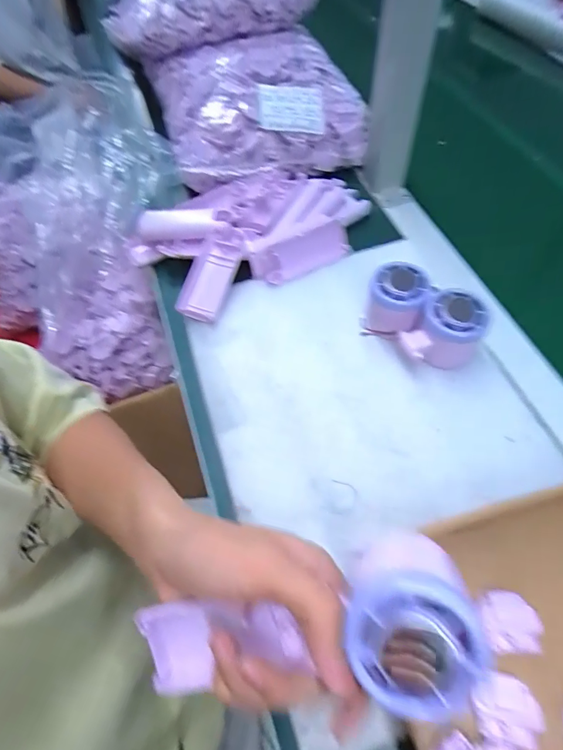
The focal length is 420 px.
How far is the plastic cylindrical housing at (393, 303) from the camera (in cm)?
41.0
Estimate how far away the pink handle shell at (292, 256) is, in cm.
47.5
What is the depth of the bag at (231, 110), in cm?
57.1
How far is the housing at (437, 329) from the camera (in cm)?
38.9
